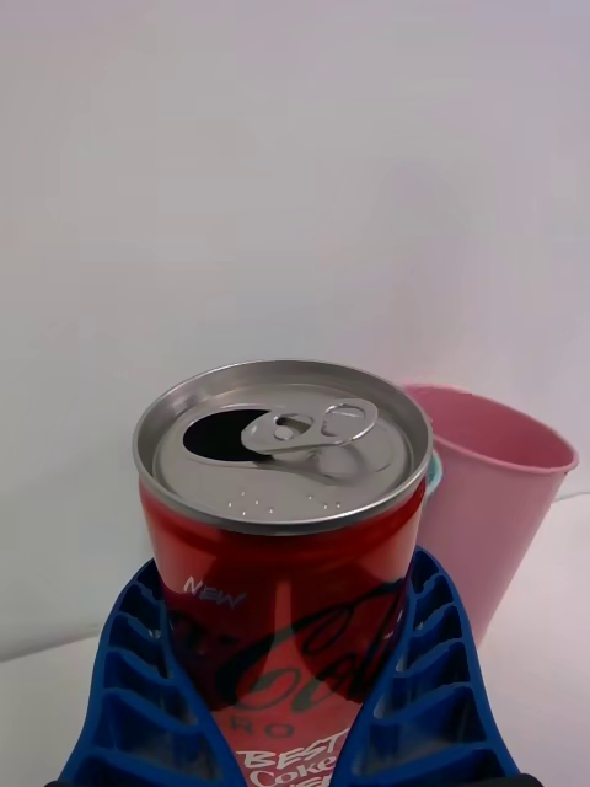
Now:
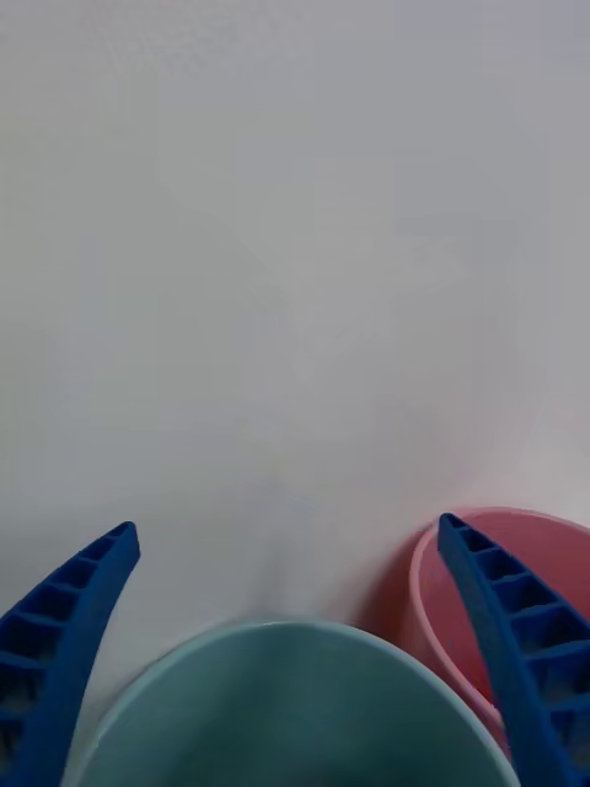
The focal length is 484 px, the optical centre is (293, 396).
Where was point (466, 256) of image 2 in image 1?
[435, 215]
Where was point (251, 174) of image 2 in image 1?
[337, 147]
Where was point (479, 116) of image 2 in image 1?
[446, 144]
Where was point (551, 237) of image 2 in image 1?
[487, 220]
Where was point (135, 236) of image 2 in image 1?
[288, 162]
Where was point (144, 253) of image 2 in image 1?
[290, 169]
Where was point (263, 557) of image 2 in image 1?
[308, 356]
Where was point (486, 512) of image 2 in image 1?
[440, 391]
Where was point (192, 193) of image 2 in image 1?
[312, 149]
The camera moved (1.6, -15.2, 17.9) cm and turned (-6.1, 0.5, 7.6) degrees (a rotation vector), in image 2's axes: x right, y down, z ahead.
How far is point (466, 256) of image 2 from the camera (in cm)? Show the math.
In image 1: (435, 215)
Lens distortion: small
Without the rotation = (435, 215) rotated by (6.1, -0.5, -7.6) degrees = (407, 136)
Shift in y = 136 - 256 = -120 px
Pixels from centre = 136 - 396 = -260 px
Depth = (focal length · move down - pixels from centre · move ahead) / shift = (484 · (-15.2) - (-260) · 17.9) / (-120) = (-7356.8 - (-4654)) / (-120) = -2702.8 / (-120) = 22.5 cm
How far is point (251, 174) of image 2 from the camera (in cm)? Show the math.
In image 1: (337, 147)
Lens distortion: small
Without the rotation = (337, 147) rotated by (6.1, -0.5, -7.6) degrees = (296, 74)
Shift in y = 74 - 174 = -100 px
Pixels from centre = 74 - 396 = -322 px
Depth = (focal length · move down - pixels from centre · move ahead) / shift = (484 · (-15.2) - (-322) · 17.9) / (-100) = (-7356.8 - (-5763.8)) / (-100) = -1593 / (-100) = 15.9 cm
